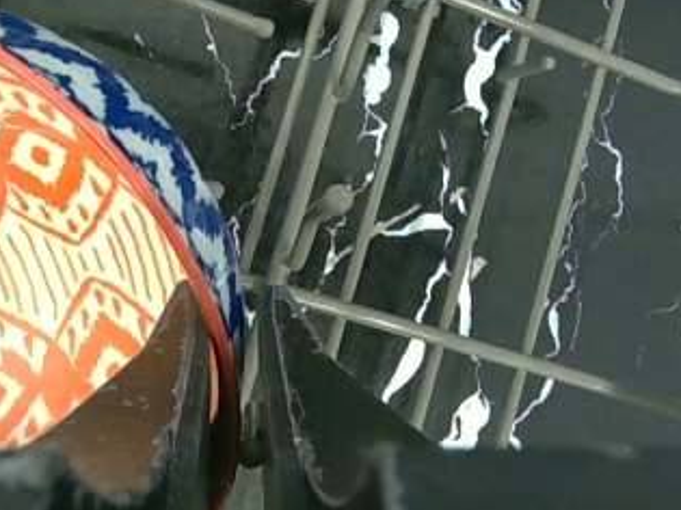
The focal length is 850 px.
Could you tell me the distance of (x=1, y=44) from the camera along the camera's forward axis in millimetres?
110

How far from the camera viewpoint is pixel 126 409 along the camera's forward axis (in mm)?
89

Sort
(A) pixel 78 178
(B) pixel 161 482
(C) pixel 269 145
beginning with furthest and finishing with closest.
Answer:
(C) pixel 269 145 > (A) pixel 78 178 > (B) pixel 161 482

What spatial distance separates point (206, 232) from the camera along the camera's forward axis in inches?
4.93

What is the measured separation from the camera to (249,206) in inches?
9.77

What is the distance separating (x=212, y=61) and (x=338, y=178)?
5.1 cm

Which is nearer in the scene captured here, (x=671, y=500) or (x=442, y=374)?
(x=671, y=500)

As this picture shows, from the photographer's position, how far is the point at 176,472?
8.3 centimetres

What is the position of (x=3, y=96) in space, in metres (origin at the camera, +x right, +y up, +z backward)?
(-0.059, 0.028, -0.141)

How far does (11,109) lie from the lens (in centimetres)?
14.3

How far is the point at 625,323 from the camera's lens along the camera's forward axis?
292mm

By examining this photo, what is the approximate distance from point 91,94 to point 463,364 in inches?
7.25

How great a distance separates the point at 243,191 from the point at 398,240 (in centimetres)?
5.1

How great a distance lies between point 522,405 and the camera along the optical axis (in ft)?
0.922

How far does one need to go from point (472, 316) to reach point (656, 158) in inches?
3.30

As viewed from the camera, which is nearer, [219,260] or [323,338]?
[219,260]

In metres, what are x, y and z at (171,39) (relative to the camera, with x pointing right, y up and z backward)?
(-0.049, 0.062, -0.239)

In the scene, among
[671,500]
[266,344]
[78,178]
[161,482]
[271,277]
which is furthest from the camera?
[271,277]

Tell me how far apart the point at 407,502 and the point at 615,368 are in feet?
0.881

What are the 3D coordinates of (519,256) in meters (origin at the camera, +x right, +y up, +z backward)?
(0.056, 0.000, -0.278)

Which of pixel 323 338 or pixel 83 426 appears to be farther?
pixel 323 338

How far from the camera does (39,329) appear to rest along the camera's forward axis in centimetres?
16.3

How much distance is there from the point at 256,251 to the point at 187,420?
0.511ft
